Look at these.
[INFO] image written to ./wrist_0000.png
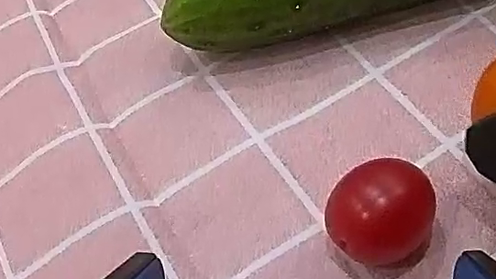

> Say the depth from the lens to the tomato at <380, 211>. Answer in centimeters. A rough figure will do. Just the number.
18
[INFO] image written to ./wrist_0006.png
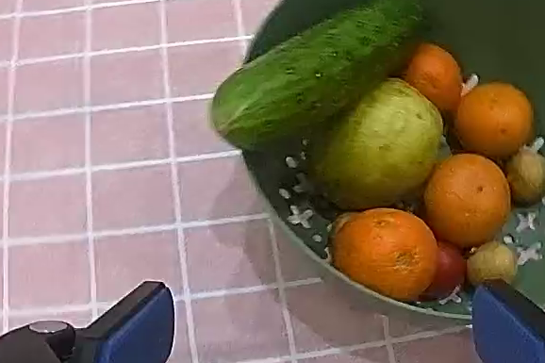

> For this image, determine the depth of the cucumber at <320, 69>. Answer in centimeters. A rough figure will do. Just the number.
31
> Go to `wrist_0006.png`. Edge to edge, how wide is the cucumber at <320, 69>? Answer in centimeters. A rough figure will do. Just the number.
4
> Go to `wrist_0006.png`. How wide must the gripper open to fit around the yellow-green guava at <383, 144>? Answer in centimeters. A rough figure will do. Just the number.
7
